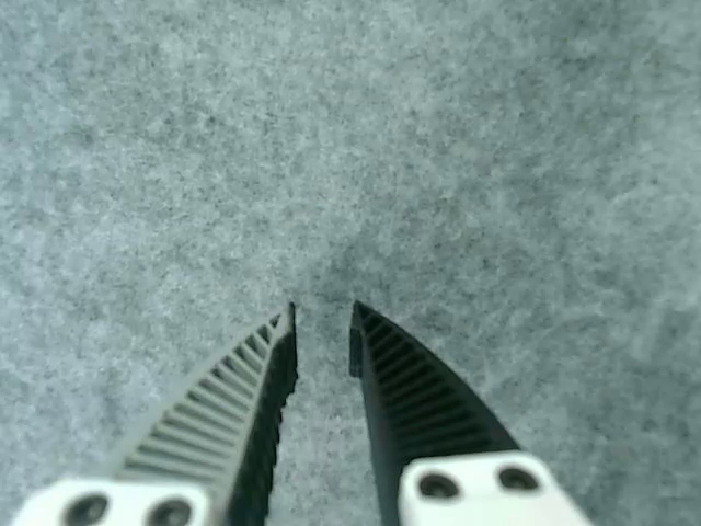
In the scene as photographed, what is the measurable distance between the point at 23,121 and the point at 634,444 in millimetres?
184

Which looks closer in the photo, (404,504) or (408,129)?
(404,504)

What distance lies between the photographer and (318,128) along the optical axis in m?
0.12

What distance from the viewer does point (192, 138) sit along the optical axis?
4.95 inches

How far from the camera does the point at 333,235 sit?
129 mm

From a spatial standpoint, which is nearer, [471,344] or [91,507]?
[91,507]

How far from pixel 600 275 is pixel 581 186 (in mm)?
24

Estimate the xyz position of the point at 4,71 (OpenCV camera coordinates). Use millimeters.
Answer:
(-87, -48, 123)

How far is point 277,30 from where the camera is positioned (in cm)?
12.2

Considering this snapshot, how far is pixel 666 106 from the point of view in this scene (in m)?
0.12

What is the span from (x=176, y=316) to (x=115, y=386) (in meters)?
0.03

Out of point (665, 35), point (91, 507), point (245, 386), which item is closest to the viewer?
point (91, 507)

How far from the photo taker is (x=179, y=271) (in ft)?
0.43

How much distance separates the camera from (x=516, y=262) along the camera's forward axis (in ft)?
0.43

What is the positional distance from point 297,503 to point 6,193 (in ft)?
0.37

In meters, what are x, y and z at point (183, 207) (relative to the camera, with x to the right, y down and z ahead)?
(-0.043, -0.015, 0.128)

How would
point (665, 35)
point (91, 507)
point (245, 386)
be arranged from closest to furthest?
1. point (91, 507)
2. point (245, 386)
3. point (665, 35)

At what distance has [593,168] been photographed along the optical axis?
127 mm

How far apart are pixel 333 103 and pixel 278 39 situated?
2.0 cm

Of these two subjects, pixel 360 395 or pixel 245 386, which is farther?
pixel 360 395

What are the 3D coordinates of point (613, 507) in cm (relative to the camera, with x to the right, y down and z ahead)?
(7.5, 6.9, 14.0)

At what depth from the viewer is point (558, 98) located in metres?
0.12

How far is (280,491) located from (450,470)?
0.263ft
